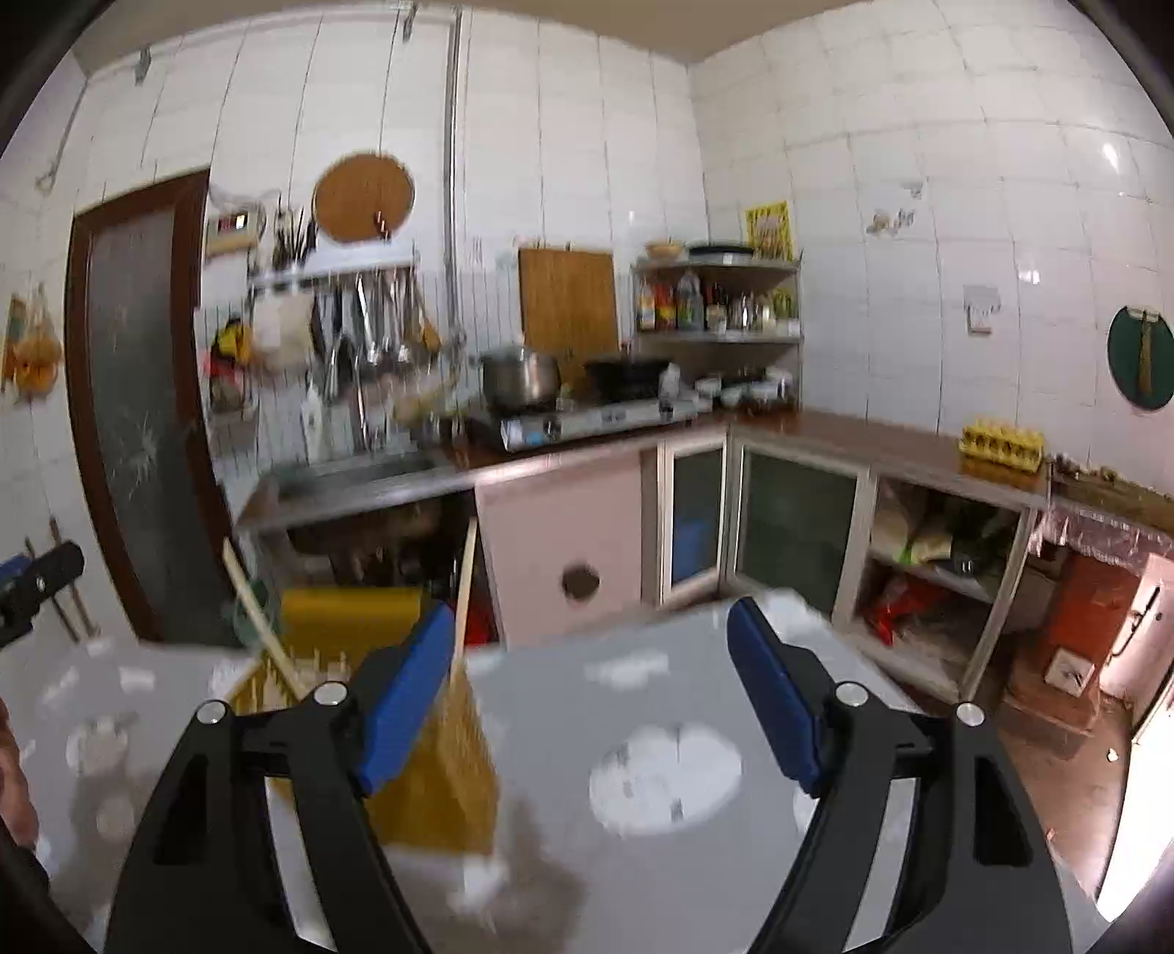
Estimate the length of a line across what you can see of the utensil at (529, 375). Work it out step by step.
Real span ≈ 23.4 cm
Endpoints: (482, 384), (558, 371)
Span in the image = sqrt((558 - 482)^2 + (384 - 371)^2) = 77 px
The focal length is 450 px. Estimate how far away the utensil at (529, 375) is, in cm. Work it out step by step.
Distance = focal length * real span / span in the image = 450 * 23.4 / 77 = 136.8 cm
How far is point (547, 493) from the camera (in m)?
1.252
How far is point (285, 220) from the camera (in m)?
1.034
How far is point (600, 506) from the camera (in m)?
1.372
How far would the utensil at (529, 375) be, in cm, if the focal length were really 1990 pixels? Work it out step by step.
Distance = focal length * real span / span in the image = 1990 * 23.4 / 77 = 604.8 cm
